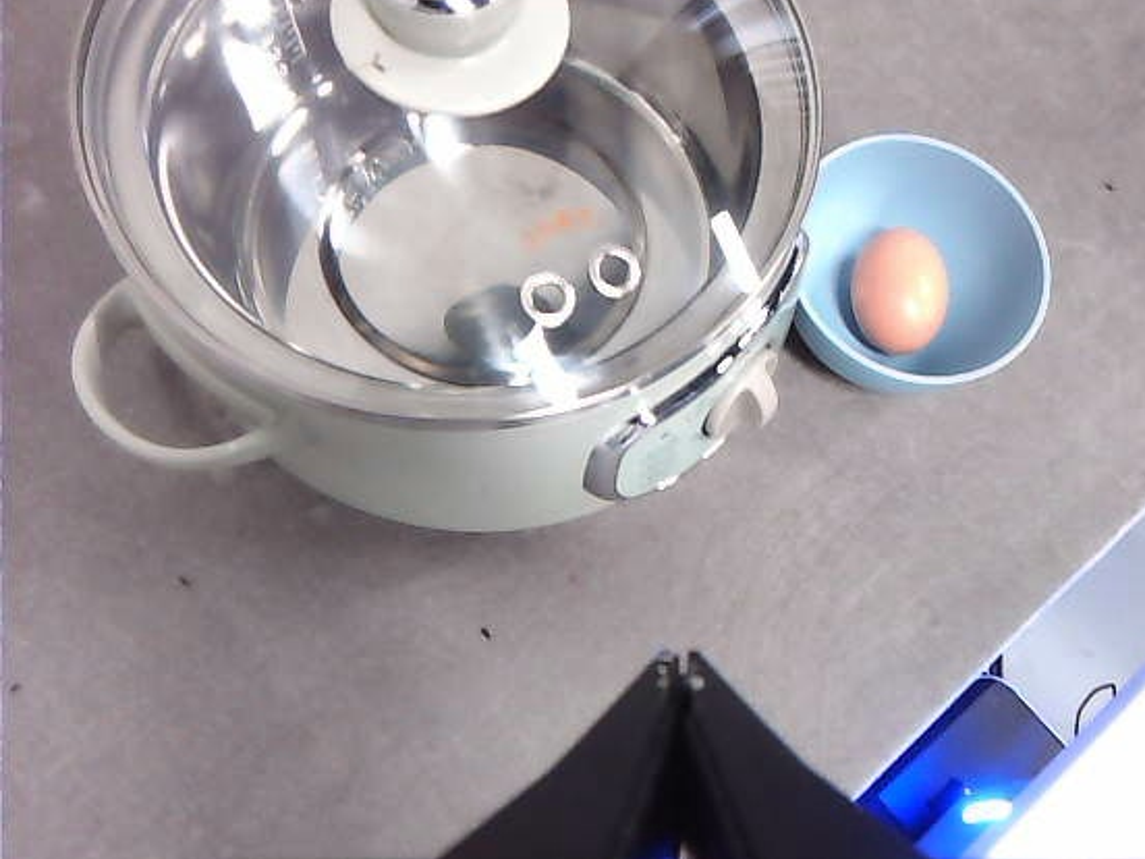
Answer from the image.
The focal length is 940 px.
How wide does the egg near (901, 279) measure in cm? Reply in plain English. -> To grasp the egg near (901, 279), the gripper must open about 4 cm.
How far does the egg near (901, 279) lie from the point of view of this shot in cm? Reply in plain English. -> The distance from the camera to the egg near (901, 279) is 42 cm.
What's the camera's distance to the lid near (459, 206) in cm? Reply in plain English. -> The estimated depth of the lid near (459, 206) from the camera is 41 cm.
